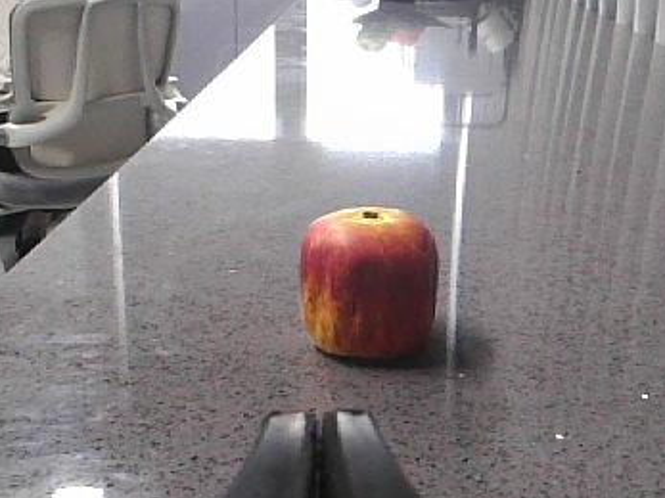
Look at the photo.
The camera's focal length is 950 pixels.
apple (x, y): 370,284
